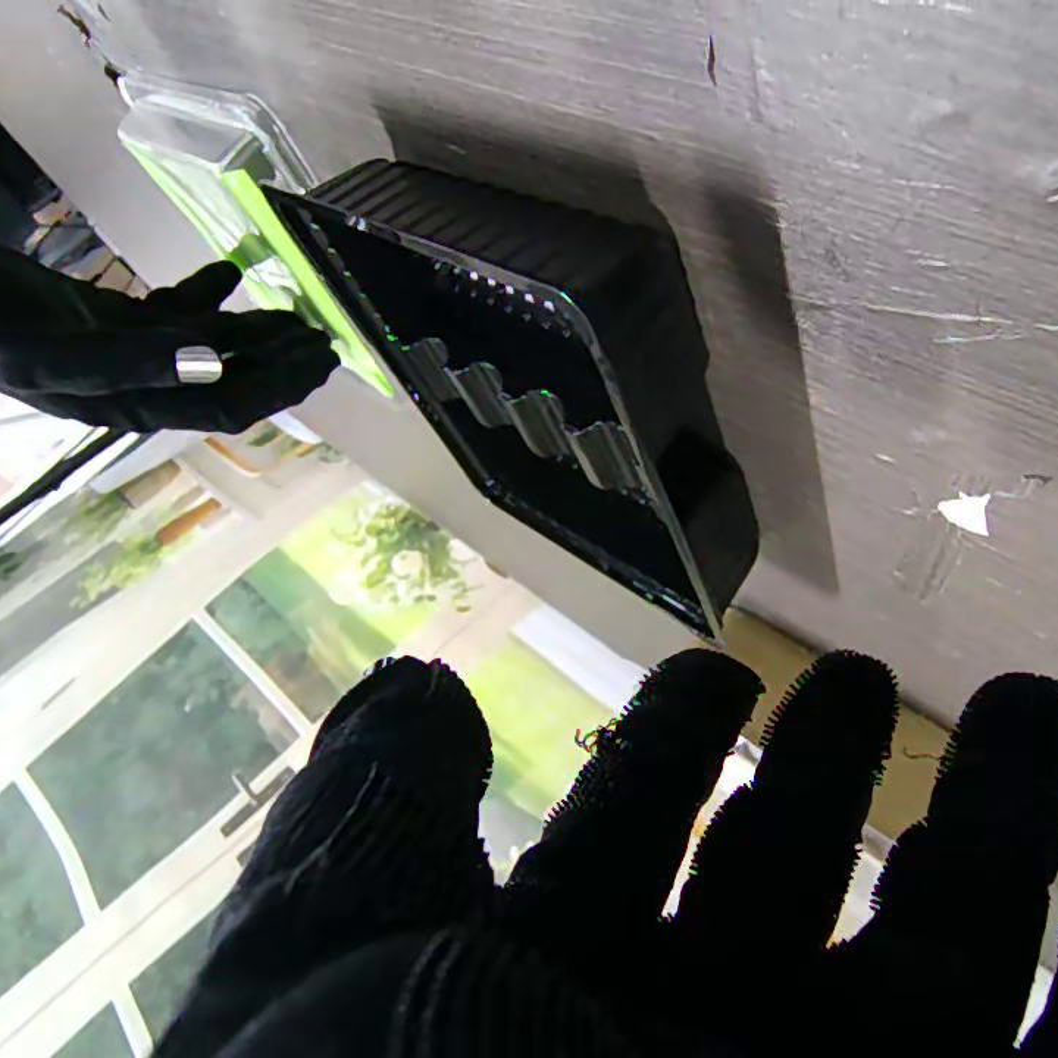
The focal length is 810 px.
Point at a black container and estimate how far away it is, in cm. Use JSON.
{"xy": [575, 443], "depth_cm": 23.8}
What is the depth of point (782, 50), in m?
0.13
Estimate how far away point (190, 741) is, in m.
0.70
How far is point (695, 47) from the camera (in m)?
0.14
